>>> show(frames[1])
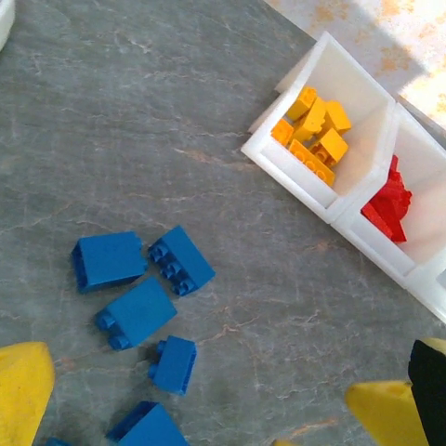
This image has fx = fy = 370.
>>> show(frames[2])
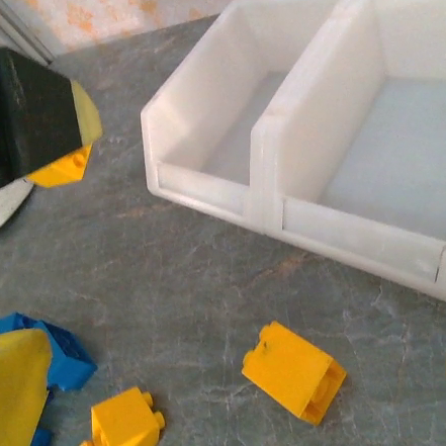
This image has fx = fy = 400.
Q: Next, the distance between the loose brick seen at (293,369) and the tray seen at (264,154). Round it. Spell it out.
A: Five inches.
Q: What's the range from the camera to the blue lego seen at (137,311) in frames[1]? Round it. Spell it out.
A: Nine inches.
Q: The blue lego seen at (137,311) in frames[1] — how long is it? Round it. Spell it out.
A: Two inches.
